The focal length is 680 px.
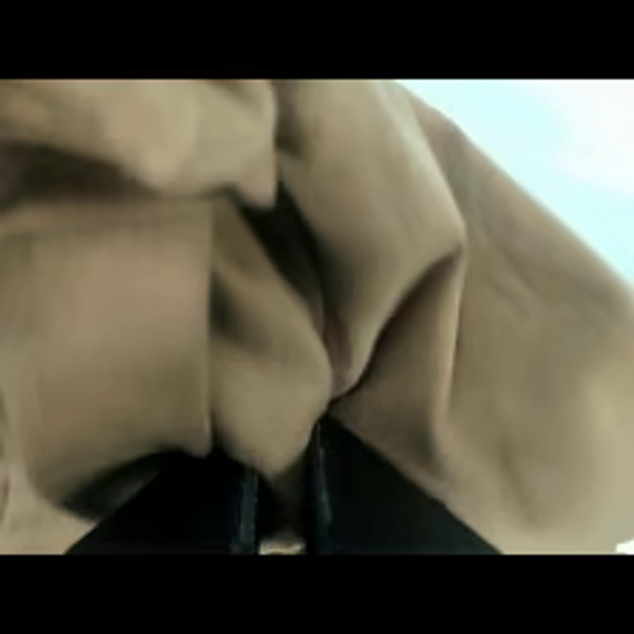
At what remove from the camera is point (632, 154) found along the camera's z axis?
0.16m

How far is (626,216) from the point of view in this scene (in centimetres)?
17.2

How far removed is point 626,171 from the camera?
0.17 m

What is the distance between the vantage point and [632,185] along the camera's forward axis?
168 mm
